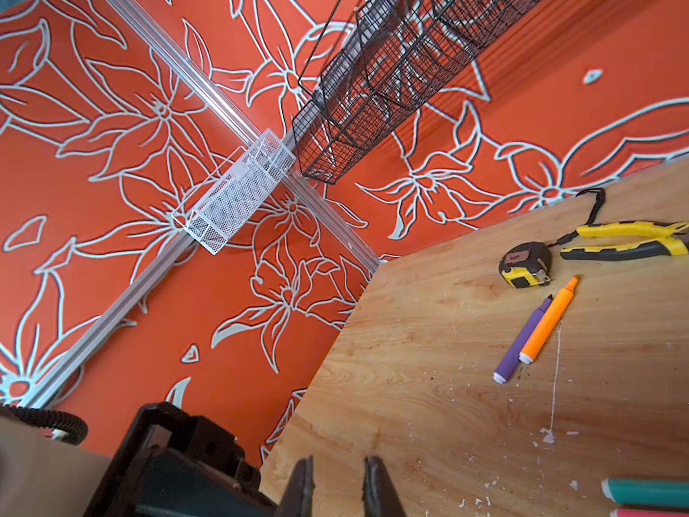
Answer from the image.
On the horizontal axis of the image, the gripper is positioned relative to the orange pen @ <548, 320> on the left.
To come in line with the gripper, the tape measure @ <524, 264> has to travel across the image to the left.
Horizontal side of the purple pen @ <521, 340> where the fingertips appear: left
